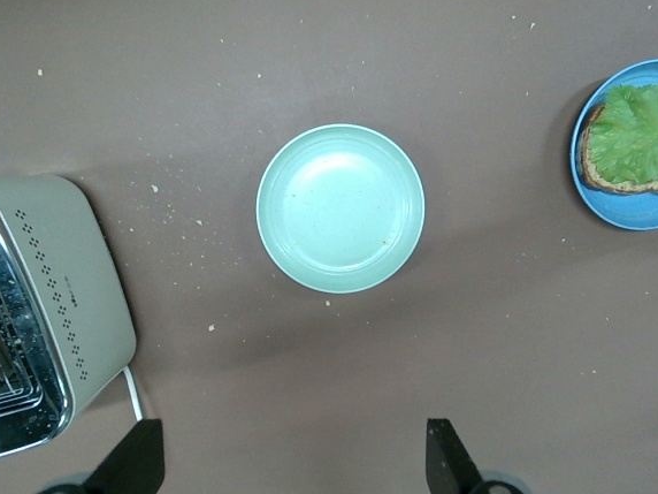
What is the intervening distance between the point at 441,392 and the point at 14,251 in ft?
1.675

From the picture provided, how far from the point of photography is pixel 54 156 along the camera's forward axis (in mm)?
518

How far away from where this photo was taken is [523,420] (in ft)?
2.003

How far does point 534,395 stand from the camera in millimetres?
605

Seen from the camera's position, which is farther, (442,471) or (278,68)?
(278,68)

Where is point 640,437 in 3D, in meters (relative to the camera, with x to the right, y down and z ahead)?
(0.442, 0.270, 0.624)

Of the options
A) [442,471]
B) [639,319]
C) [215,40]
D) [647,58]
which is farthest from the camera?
[639,319]

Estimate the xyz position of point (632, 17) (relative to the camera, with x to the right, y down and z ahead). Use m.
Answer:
(0.359, -0.271, 0.535)

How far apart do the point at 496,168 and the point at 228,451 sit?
20.01 inches

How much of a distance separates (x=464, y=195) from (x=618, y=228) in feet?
0.689

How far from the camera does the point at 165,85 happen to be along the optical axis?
1.686ft

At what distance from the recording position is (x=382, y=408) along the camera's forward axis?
0.595 meters

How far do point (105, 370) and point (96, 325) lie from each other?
1.91 inches

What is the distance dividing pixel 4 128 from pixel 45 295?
25.3 cm

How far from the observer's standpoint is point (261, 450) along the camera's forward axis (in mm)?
594

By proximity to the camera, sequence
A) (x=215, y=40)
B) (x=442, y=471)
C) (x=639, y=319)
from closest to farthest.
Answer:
1. (x=442, y=471)
2. (x=215, y=40)
3. (x=639, y=319)

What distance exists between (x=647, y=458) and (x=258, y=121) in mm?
711

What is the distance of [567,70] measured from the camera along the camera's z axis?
540 mm

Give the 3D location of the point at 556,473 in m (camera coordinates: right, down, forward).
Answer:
(0.325, 0.325, 0.627)

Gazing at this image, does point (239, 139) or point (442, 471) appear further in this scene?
point (239, 139)

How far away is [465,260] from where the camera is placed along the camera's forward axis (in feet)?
1.866

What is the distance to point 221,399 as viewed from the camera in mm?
579
